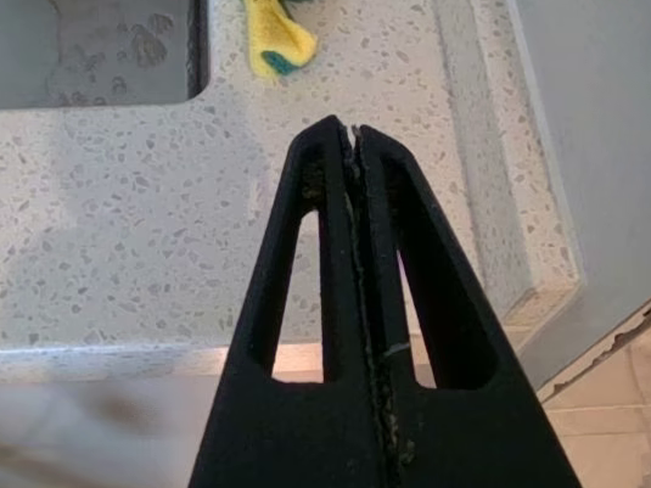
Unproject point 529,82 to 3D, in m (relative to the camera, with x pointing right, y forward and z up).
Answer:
(0.081, 0.316, 0.065)

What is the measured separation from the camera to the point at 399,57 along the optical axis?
34.5cm

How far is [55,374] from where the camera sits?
0.307 m

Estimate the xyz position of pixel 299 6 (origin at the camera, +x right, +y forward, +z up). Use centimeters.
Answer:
(-1.2, 35.1, 10.8)

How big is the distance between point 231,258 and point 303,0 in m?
0.129

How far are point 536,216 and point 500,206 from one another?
0.015 m

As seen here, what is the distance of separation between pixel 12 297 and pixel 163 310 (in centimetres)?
5.8

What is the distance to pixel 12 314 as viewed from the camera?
29.2 cm

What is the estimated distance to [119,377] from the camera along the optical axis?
31.9 cm

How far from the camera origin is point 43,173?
1.032 feet

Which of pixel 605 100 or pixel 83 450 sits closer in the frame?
pixel 605 100

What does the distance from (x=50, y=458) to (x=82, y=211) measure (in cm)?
20.0

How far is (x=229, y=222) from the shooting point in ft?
1.017

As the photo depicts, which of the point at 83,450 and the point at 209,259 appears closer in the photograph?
the point at 209,259

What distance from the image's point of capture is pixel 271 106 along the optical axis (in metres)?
0.333

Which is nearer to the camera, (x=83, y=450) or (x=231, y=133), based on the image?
(x=231, y=133)

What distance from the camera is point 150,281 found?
0.299 m

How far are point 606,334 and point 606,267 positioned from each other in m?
0.023

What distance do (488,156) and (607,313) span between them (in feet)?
0.260

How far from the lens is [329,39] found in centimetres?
34.6

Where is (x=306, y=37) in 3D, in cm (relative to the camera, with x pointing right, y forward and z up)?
(-0.9, 33.4, 8.9)
